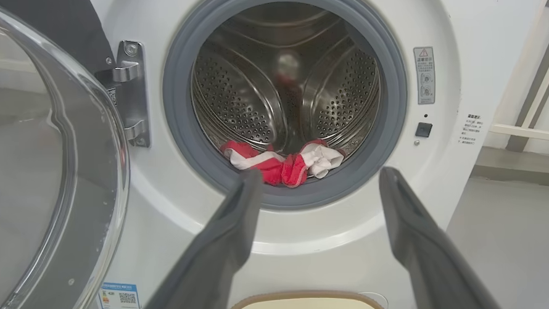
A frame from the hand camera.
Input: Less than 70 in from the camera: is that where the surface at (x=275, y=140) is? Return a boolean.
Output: true
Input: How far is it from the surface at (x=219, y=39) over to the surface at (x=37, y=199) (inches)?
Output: 21.4 in
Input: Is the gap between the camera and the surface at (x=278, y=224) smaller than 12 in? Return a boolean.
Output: false
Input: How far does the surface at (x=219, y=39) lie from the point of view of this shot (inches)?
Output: 28.9 in
